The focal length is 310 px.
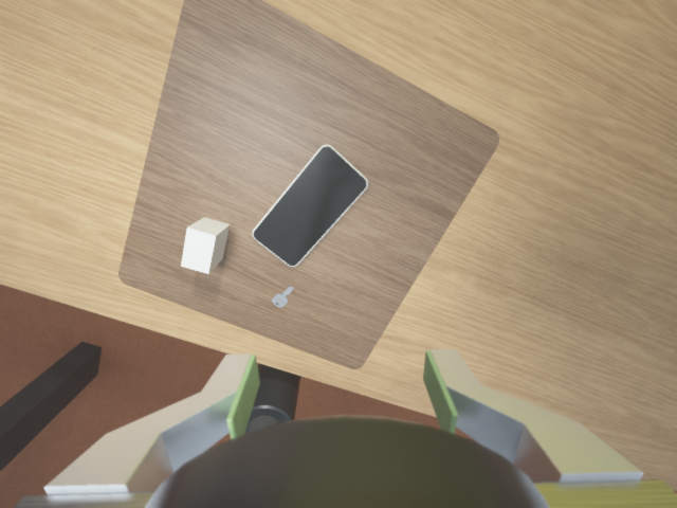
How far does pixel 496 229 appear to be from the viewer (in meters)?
0.41

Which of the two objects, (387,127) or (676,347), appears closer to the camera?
(387,127)

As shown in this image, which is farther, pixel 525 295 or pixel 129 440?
pixel 525 295

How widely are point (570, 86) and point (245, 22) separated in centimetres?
36.8

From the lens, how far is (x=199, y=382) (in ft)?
4.85

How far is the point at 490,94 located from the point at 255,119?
10.74 inches

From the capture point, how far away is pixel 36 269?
0.42m

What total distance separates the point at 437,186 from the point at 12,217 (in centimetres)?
55.0

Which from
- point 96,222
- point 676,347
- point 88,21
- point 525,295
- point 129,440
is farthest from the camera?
point 676,347

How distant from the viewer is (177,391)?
58.85 inches

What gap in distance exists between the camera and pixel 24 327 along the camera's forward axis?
1361 mm

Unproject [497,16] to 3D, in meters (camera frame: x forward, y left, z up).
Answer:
(0.325, -0.169, 0.252)

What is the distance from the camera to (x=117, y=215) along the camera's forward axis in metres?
0.40

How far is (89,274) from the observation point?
1.400ft

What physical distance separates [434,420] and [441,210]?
5.036 ft

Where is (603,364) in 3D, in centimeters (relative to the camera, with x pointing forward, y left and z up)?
(48.9, -42.3, -17.6)

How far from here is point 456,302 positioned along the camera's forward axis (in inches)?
17.59
